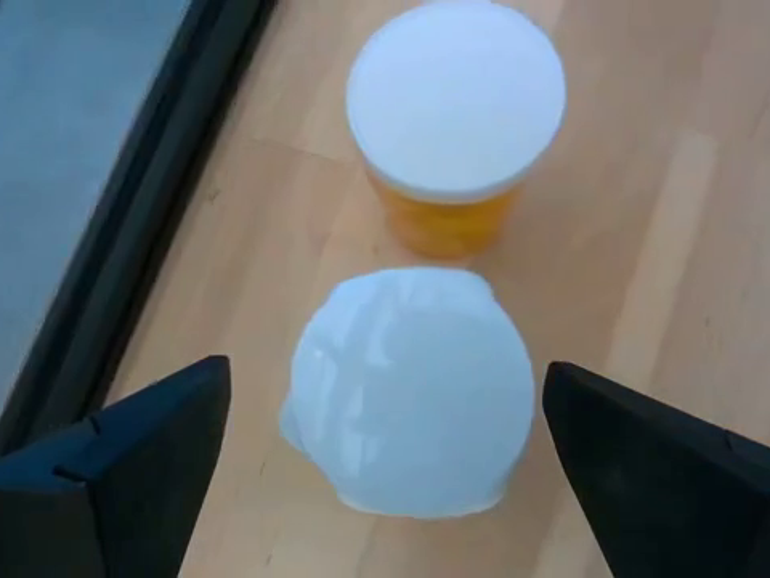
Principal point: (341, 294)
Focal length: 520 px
- Using camera axes x forward, y left, z up, what displacement in inches would take the gripper's fingertips to the white bottle?
= (-0.6, -0.1, -0.1)
